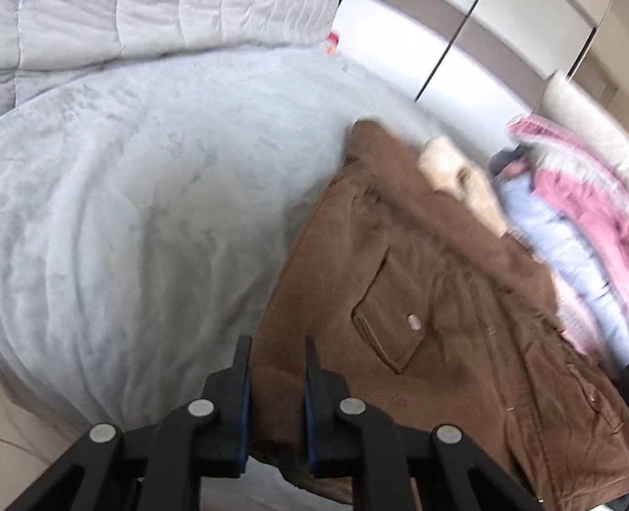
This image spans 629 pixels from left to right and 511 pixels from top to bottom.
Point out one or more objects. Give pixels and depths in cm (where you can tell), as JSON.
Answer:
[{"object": "cream fleece collar", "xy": [442, 160], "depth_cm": 64.6}, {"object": "brown coat", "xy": [417, 302], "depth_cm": 30.7}, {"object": "grey-blanketed bed", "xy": [103, 224], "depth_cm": 21.9}, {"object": "grey quilted cover", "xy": [76, 4]}]

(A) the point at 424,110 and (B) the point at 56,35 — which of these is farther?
(A) the point at 424,110

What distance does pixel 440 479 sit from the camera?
57 millimetres

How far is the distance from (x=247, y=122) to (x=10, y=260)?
368 mm

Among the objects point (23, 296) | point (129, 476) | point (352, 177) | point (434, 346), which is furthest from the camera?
point (352, 177)

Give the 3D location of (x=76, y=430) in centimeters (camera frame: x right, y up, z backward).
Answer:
(-16.7, -12.7, -15.7)

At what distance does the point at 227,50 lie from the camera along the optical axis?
1.902ft

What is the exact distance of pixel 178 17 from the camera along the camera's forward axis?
36.6 cm

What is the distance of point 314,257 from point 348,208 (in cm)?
10.5

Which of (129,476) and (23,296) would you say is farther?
(23,296)

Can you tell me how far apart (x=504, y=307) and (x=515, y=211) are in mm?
435

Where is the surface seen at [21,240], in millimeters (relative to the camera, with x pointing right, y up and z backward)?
(-221, 15, -168)

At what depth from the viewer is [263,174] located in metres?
0.369

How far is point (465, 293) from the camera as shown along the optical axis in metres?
0.362

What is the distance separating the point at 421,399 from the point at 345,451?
0.193 meters

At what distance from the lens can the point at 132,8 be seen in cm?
27.3

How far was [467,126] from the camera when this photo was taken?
2043mm

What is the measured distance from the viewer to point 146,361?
18.4 cm
